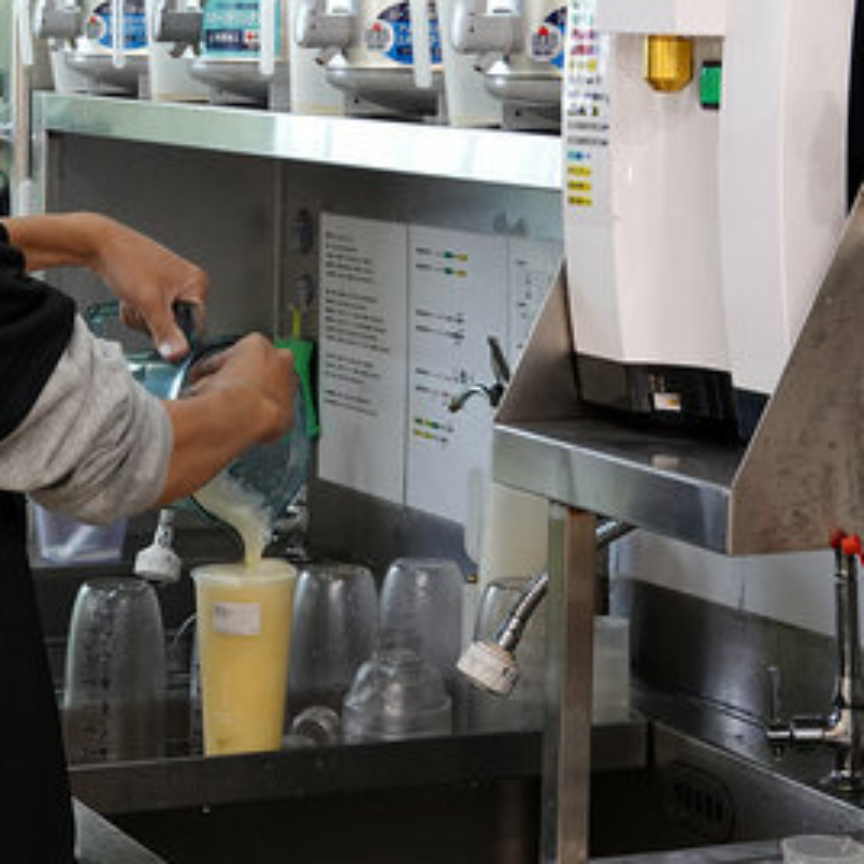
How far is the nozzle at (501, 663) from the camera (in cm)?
252.0
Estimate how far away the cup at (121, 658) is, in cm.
252.0
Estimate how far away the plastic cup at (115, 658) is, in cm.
252.0
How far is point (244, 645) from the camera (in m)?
2.50
